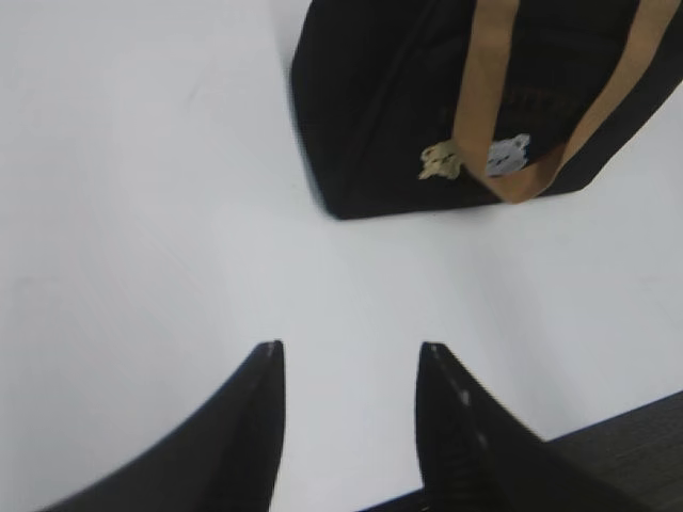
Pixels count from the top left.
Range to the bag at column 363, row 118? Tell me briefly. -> Approximately 281 mm.
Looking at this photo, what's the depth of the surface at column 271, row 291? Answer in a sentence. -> Its depth is about 324 mm.
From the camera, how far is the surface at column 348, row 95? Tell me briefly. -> Around 292 mm.
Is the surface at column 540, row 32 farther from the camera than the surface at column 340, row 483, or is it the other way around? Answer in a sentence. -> The surface at column 340, row 483 is further away.
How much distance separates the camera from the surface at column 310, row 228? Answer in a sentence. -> The camera is 347 mm from the surface at column 310, row 228.
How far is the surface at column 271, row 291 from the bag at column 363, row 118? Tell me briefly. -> About 119 mm.
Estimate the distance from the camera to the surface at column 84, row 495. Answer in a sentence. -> It's roughly 64 mm from the lens.
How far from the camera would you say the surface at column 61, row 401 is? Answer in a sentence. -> The surface at column 61, row 401 sits about 279 mm away.
